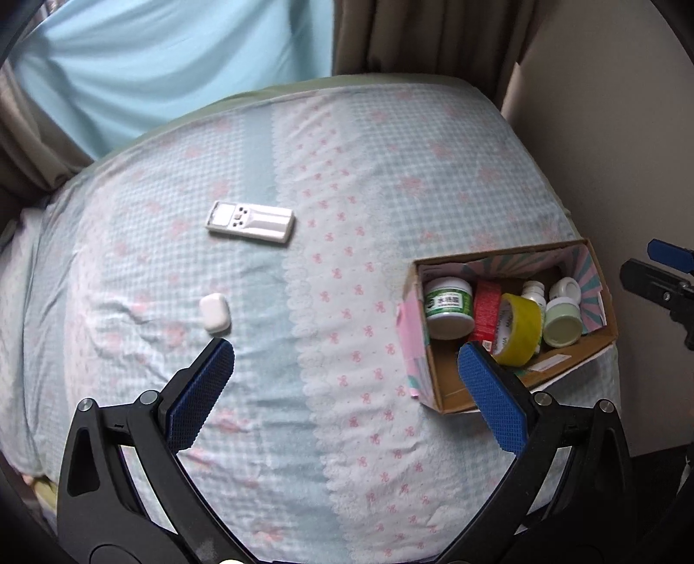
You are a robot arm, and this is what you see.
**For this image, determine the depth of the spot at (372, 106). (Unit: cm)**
53.6 cm.

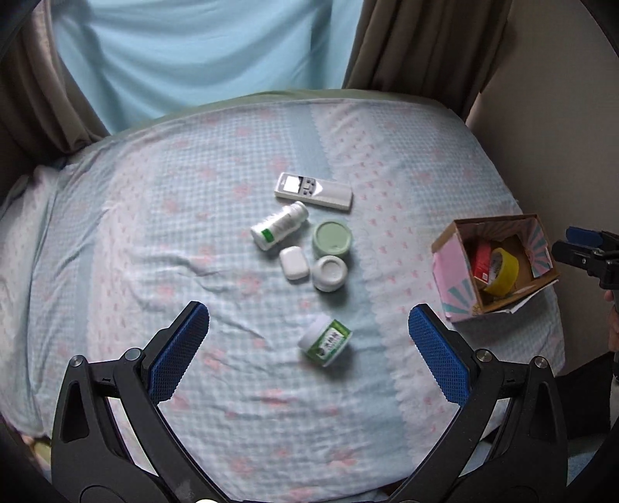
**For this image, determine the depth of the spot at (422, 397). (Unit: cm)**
31.0 cm.

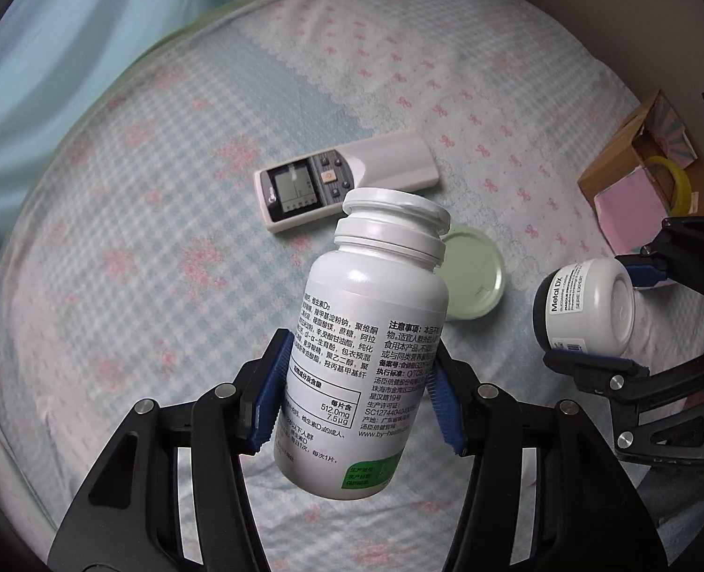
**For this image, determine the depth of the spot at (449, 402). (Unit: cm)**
8.0 cm.

